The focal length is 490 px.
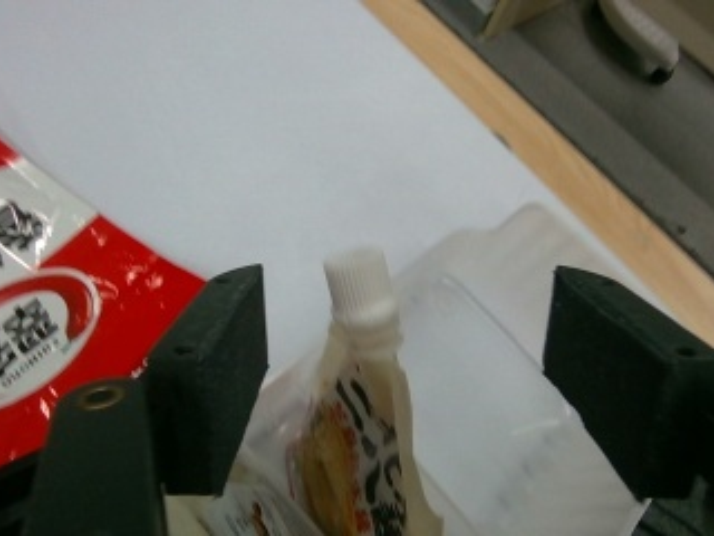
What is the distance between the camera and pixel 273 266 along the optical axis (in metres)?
0.306

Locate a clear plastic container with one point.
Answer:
(518,445)

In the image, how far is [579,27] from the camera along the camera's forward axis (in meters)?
1.642

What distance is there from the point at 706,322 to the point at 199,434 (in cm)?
45.2

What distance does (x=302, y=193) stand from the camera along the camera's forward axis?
336 mm

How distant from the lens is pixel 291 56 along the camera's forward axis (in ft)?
1.295

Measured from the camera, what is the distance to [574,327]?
3.61 inches

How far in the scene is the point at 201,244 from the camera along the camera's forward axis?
0.301 m

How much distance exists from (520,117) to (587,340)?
1.368ft

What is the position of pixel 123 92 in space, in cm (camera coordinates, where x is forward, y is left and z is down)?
(34.0, 16.3, -12.3)

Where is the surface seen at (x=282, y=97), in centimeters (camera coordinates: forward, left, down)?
(37.2, 5.7, -13.1)

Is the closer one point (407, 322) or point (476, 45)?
point (407, 322)

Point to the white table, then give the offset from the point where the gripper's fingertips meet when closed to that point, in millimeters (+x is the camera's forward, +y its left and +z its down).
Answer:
[228,123], offset (236, 103, -112)

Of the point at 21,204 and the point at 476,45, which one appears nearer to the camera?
the point at 21,204

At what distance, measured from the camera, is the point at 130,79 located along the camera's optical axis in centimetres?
34.6

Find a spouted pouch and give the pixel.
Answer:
[362, 425]

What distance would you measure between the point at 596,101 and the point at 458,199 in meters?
1.379

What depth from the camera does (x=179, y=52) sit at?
36.9cm

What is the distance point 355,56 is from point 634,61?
1631mm

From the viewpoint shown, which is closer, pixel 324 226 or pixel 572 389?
pixel 572 389
